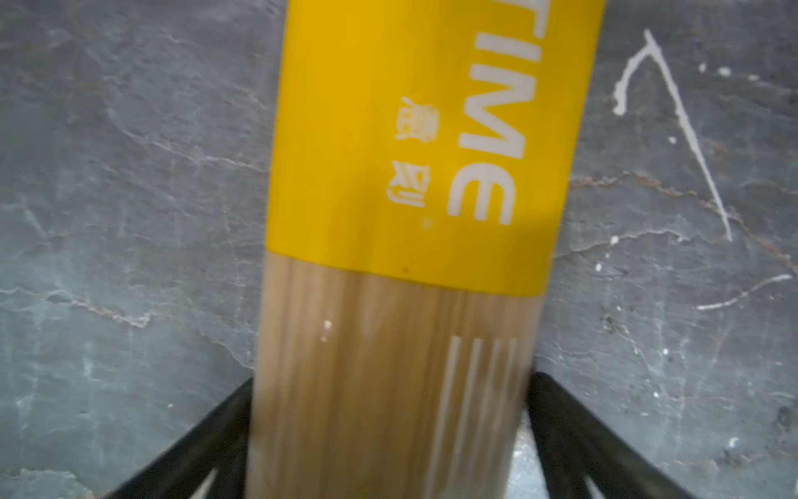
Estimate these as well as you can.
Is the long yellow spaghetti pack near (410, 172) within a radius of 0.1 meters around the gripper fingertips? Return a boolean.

True

